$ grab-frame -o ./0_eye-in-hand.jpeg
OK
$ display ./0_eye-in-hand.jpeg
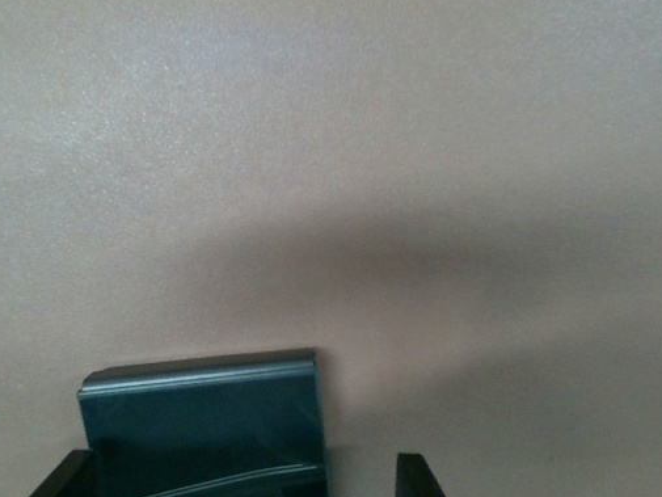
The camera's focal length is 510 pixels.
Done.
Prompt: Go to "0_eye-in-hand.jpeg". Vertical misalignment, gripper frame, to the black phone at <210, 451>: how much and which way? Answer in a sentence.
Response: In the gripper's frame, the black phone at <210, 451> sits relative to its pointing line, up or down, at 1.0cm up.

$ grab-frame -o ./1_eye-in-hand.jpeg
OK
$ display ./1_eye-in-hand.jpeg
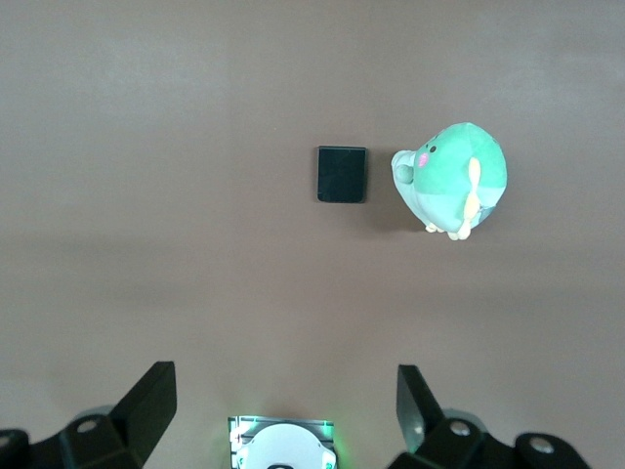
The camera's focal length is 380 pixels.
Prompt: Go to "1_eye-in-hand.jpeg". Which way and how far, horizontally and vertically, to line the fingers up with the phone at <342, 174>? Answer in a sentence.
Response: To center the phone at <342, 174> on the tool axis, the gripper moves 5.7cm right and 10.5cm up.

